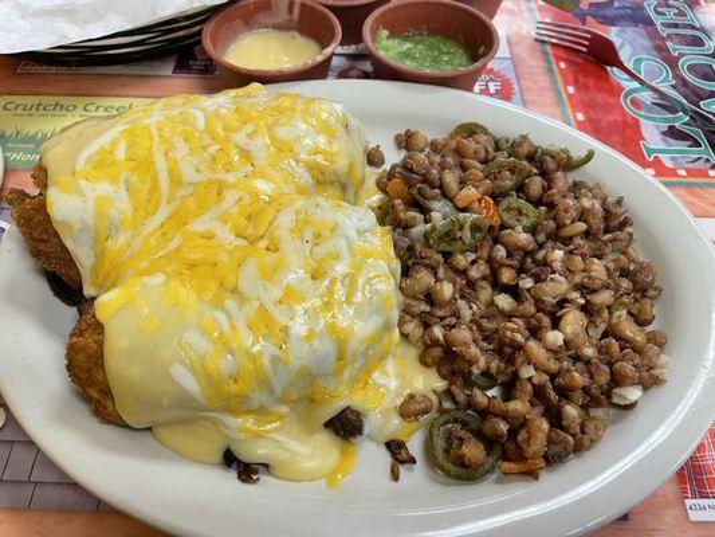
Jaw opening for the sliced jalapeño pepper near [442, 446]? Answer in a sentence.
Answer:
The sliced jalapeño pepper near [442, 446] measures 1 inch across.
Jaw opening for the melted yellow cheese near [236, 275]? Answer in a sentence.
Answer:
The melted yellow cheese near [236, 275] measures 4 inches across.
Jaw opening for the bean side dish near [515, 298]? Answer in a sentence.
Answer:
The bean side dish near [515, 298] measures 4 inches across.
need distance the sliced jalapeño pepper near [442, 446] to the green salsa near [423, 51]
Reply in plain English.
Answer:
Straight-line distance, the sliced jalapeño pepper near [442, 446] to the green salsa near [423, 51]: 9 inches.
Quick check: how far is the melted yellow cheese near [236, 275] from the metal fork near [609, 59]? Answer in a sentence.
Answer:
The distance separating the melted yellow cheese near [236, 275] and the metal fork near [609, 59] is roughly 11 inches.
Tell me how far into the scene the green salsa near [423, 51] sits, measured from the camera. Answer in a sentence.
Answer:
The picture puts the green salsa near [423, 51] at a depth of 19 inches.
